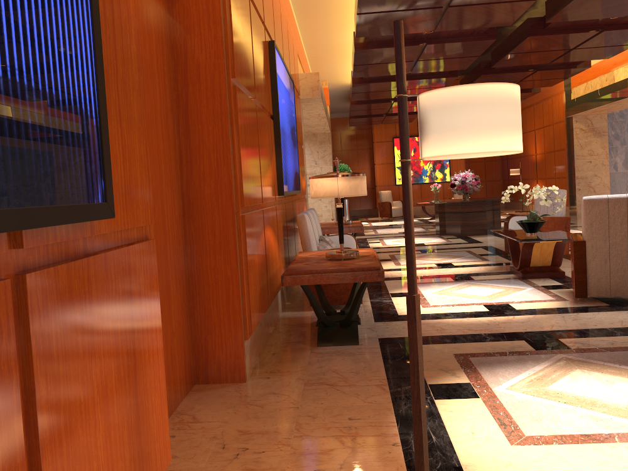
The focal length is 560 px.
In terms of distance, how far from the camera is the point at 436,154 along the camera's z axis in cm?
159

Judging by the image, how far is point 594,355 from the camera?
11.9 ft

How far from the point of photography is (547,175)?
56.4ft

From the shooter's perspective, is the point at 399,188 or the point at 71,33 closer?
the point at 71,33

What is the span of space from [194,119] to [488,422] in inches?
92.0

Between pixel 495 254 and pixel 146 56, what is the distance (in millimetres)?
6883

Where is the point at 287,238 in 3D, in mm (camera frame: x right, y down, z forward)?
(-280, 35, 5837)

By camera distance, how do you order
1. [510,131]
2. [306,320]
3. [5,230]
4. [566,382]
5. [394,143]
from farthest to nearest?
[394,143], [306,320], [566,382], [510,131], [5,230]

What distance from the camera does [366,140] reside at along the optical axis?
22282 millimetres

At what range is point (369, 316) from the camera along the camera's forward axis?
5057 millimetres

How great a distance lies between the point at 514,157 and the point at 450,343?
18045 mm

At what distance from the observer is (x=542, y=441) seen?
8.21 feet

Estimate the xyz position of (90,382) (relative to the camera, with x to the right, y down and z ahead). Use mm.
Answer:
(-536, 353, 1349)

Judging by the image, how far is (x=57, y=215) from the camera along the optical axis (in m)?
1.11

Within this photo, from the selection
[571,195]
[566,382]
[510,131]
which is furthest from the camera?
[571,195]

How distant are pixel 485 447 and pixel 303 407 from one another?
984mm

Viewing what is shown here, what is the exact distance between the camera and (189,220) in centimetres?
343

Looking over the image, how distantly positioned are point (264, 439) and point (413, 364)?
1.24m

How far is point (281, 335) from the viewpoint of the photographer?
4.57 meters

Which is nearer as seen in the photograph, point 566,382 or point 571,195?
point 566,382

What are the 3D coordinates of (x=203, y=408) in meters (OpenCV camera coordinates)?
(-0.61, 0.96, 3.12)

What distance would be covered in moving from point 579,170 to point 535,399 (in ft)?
45.8

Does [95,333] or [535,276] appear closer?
[95,333]
